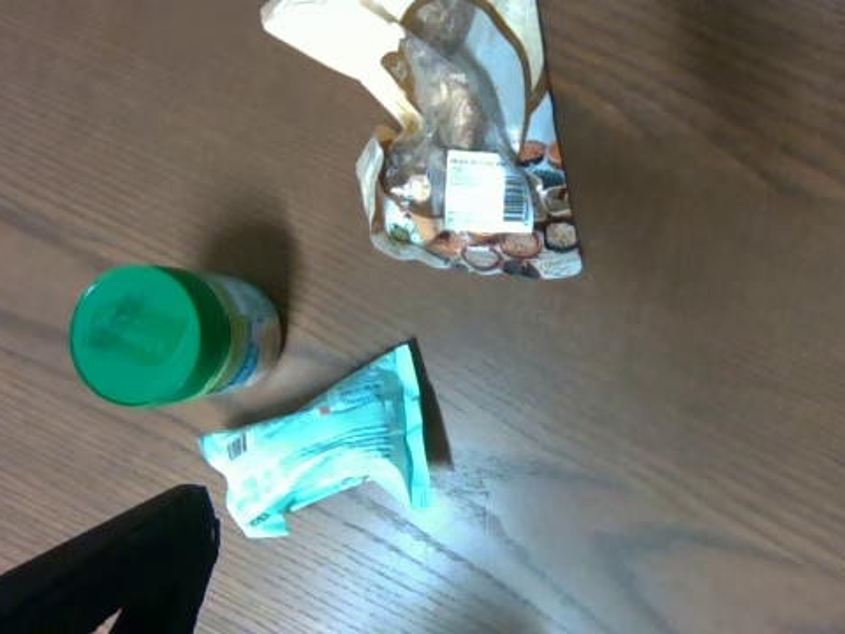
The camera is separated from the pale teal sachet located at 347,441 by 28.5 centimetres.
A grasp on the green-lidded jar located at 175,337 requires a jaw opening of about 6.0 centimetres.
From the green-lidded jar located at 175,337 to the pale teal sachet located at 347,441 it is 9.3 centimetres.
